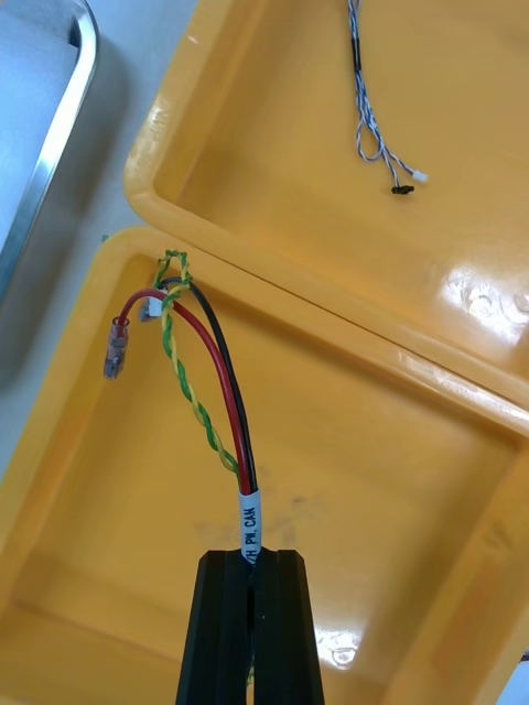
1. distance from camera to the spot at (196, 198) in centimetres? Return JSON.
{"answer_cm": 28.9}
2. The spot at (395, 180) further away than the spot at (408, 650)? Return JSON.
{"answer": false}
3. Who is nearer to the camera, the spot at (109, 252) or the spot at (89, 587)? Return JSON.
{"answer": "spot at (109, 252)"}
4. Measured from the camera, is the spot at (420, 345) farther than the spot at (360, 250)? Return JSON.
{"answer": false}
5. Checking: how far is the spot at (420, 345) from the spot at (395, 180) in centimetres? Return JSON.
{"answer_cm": 12.4}
